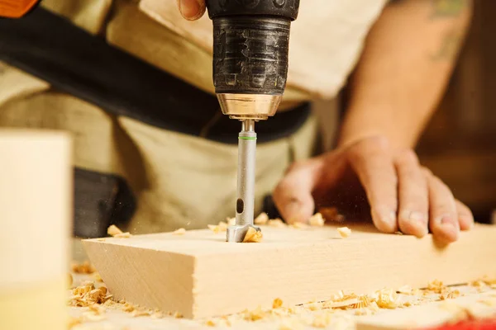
Q1. Quick one: depth of the metal drill shaft (centimeters)?
A1. The distance between the lens and the metal drill shaft is 71cm.

Q2. How far is it from the spot at pixel <474, 244> over to the metal drill shaft at <245, 183> (centimeters)?
A2. The direct distance between the spot at pixel <474, 244> and the metal drill shaft at <245, 183> works out to 20cm.

Q3. What distance separates the spot at pixel <189, 90> from the camera (centimeters)?
A3. The camera is separated from the spot at pixel <189, 90> by 90cm.

